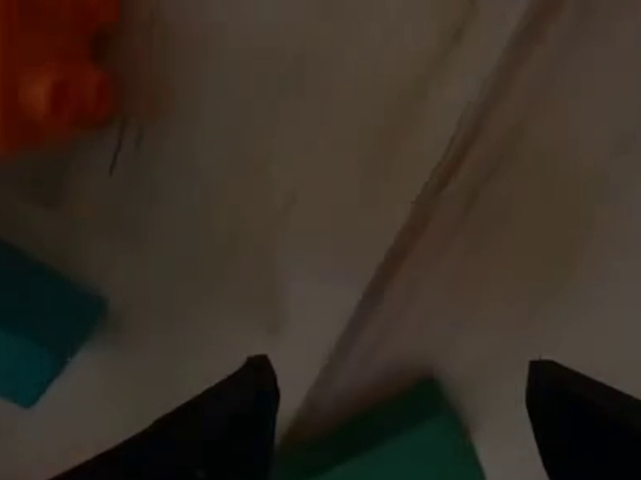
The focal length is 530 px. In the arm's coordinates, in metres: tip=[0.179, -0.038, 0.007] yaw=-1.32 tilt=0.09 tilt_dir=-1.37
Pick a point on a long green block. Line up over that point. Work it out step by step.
Long green block: at (396, 461)
Where the gripper would land: (398, 349)
Gap right in the picture ≈ -0.002 m
Gap up in the picture ≈ -0.023 m
Picture right, in the arm's axes = (cos(yaw), sin(yaw)) = (cos(-1.32), sin(-1.32)) = (0.248, -0.969)
Picture up, in the arm's axes = (-sin(yaw), cos(yaw)) = (0.969, 0.248)
Move = gap right × picture right + gap up × picture up = -0.002 × (0.248, -0.969) + (-0.023) × (0.969, 0.248) = (-0.023, -0.004) m
Goal = tip + move = (0.179, -0.038) + (-0.023, -0.004) = (0.156, -0.042) m
Length of the move = √((-0.023)² + (-0.004)²) = 0.023 m
Lined up before moving (within 0.02 m)? 0.023 ≥ 0.02, so no
